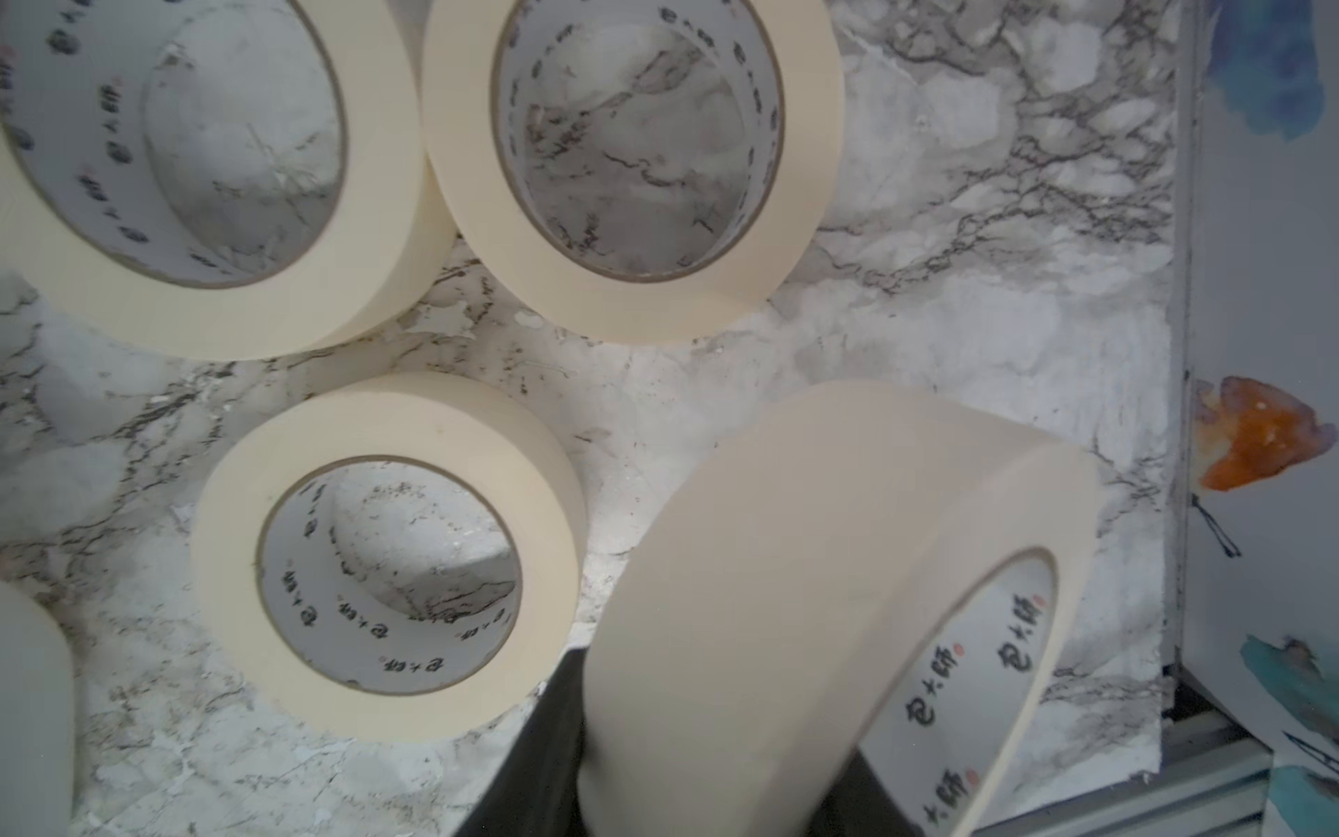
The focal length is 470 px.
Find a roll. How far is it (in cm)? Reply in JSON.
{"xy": [383, 675], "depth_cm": 16.2}
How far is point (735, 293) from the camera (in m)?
0.142
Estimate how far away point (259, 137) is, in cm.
14.8
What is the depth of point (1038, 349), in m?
0.197
